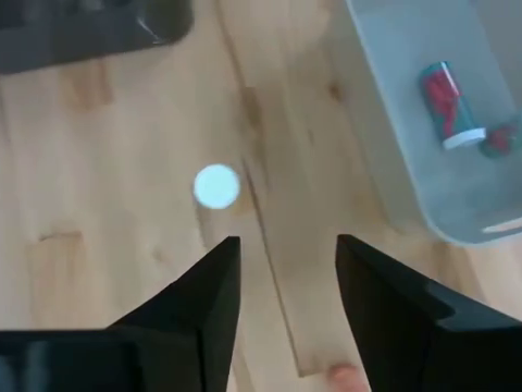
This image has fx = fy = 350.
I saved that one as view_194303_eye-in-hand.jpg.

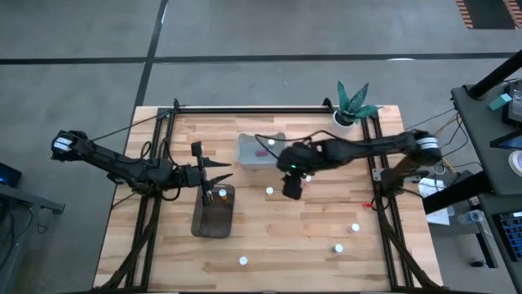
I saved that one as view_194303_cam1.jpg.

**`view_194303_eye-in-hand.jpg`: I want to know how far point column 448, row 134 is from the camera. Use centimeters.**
25.3 centimeters.

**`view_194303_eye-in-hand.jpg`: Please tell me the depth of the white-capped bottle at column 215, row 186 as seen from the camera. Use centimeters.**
20.5 centimeters.

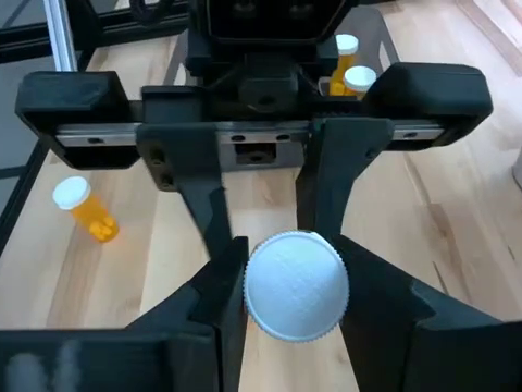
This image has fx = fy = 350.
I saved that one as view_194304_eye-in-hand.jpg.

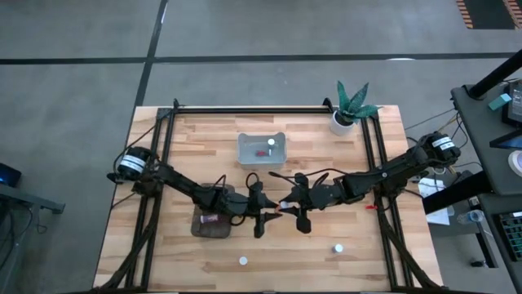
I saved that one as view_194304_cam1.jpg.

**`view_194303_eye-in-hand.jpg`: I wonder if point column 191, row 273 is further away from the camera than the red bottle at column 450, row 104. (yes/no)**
No.

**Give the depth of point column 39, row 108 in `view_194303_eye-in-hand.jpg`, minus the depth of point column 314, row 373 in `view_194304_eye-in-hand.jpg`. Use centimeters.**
5.7 centimeters.

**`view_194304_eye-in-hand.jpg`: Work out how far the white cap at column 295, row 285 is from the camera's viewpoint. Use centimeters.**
8.2 centimeters.

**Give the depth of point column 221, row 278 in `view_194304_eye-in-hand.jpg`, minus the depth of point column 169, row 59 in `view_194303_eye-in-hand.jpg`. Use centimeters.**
-20.4 centimeters.

